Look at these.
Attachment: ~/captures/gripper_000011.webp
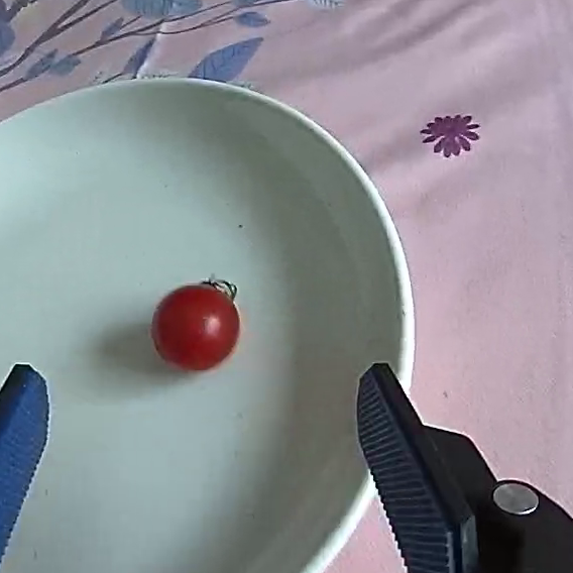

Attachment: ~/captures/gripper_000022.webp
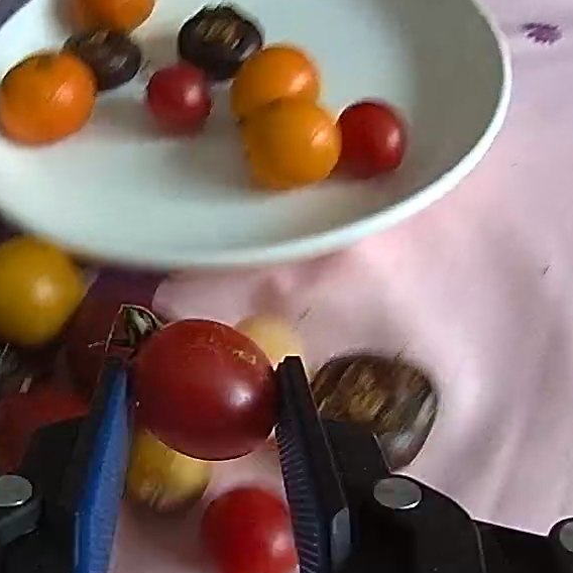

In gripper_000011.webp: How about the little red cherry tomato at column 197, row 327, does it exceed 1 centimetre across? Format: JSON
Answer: {"result": true}
